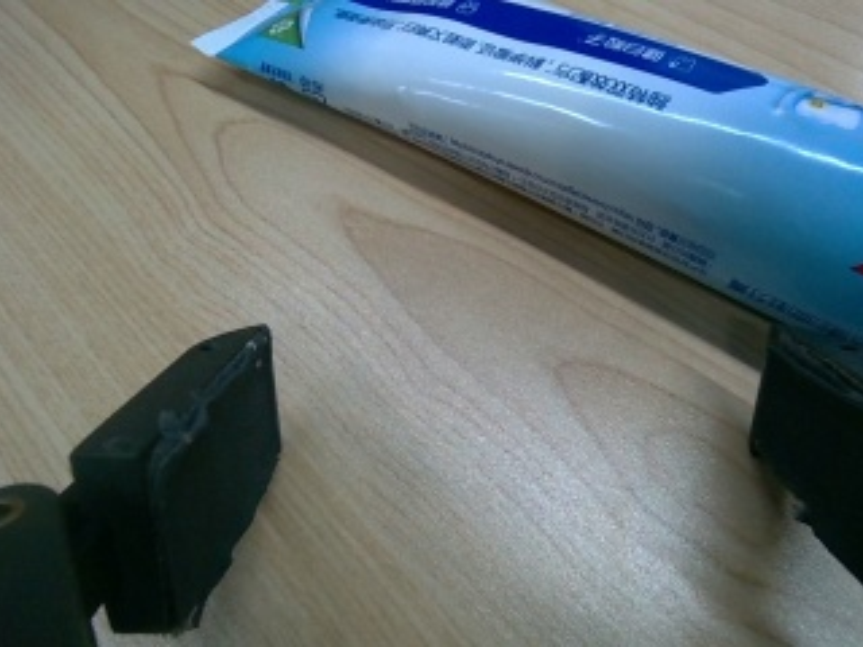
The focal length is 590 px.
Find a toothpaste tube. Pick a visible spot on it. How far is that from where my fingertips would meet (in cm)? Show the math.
Where the fingertips would meet: at (509, 357), depth ~ 11.2 cm
Toothpaste tube: at (850, 219), depth ~ 8.9 cm
Ahead = object depth - fingertip depth = 8.9 - 11.2 = -2.3 cm
Right of the fingertips ~ 5.0 cm
Down from the fingertips ~ -2.2 cm
Distance = sqrt(ahead**2 + right**2 + down**2) = sqrt((-2.3)**2 + 5.0**2 + (-2.2)**2) = 5.9 cm
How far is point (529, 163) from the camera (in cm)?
11.2
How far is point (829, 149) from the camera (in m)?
0.091
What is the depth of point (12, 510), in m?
0.058
